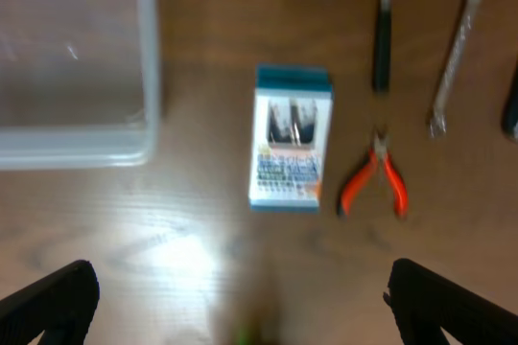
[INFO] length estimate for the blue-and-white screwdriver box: 152 mm
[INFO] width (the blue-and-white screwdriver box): 76 mm
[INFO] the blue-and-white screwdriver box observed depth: 307 mm
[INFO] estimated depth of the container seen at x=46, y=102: 320 mm
